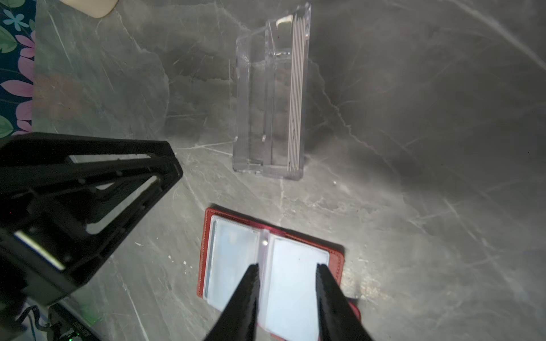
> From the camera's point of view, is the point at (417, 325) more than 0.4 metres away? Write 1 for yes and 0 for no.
0
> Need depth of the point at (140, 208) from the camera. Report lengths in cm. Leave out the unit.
12.2
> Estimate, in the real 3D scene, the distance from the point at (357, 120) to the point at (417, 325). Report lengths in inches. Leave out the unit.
6.5
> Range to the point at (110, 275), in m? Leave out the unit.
0.307
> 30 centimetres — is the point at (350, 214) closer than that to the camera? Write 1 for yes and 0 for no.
1
